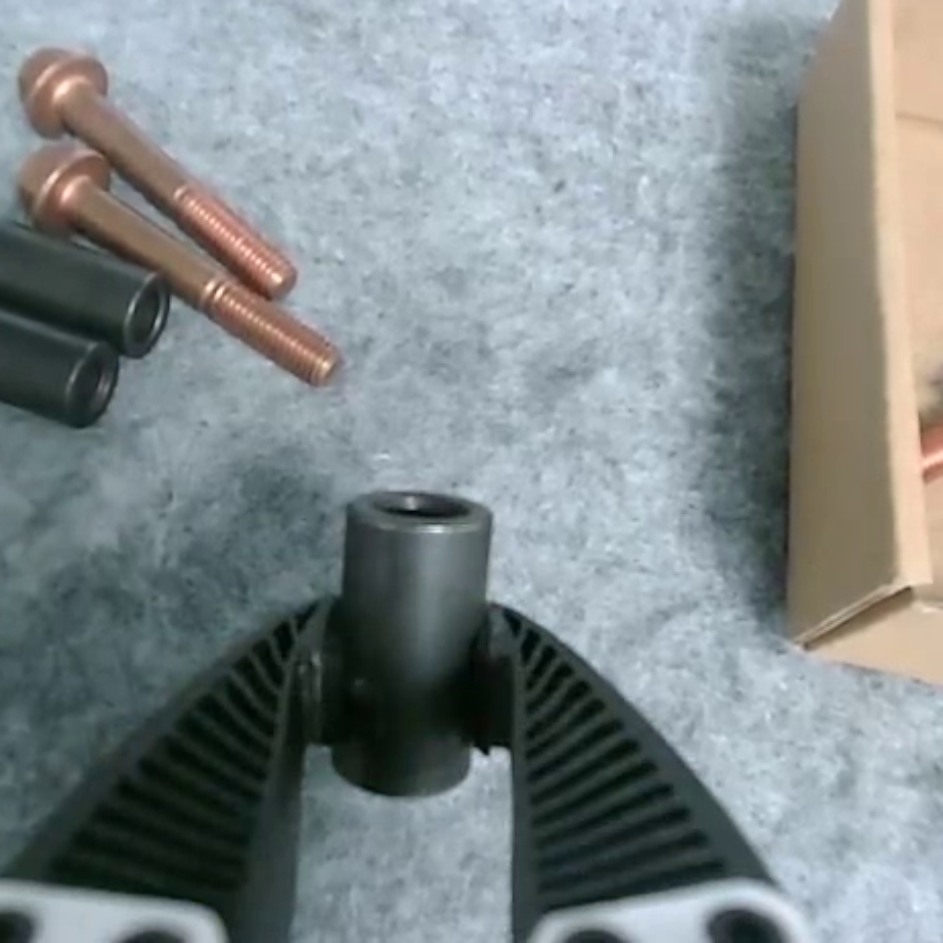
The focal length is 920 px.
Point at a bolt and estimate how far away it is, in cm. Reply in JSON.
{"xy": [62, 84], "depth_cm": 19.3}
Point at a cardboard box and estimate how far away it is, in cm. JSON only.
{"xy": [941, 172], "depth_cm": 23.2}
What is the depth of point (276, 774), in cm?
9.3
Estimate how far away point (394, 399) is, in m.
0.184
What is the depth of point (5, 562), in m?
0.161
